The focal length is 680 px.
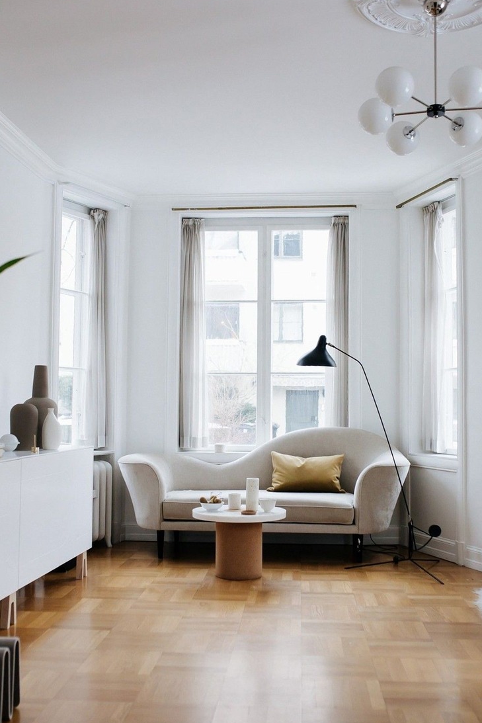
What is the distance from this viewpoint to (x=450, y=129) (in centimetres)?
271

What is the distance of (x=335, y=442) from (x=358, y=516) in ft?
2.79

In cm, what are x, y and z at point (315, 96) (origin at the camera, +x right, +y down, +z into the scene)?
(41, -148, 382)

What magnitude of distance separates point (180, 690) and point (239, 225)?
13.6ft

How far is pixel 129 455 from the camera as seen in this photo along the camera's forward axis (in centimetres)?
520

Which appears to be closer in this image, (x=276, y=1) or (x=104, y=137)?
(x=276, y=1)

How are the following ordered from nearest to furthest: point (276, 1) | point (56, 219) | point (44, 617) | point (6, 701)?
point (6, 701) → point (276, 1) → point (44, 617) → point (56, 219)

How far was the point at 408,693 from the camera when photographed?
2587 mm

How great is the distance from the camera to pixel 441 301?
5.28 meters

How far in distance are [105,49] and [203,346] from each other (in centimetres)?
287

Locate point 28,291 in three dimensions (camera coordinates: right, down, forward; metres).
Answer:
(-1.45, -0.48, 4.67)

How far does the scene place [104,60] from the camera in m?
3.43

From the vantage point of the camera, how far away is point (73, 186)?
5.26m

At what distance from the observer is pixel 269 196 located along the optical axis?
18.8 ft

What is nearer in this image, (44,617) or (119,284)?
(44,617)

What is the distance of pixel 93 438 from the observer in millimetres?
5529

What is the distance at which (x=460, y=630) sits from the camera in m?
3.35

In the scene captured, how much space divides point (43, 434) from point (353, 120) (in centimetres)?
266

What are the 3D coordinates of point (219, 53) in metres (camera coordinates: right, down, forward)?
(-0.11, -1.51, 3.35)

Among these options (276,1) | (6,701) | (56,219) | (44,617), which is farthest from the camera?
(56,219)

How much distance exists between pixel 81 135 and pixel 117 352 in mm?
1843

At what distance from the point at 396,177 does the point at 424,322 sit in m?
1.15
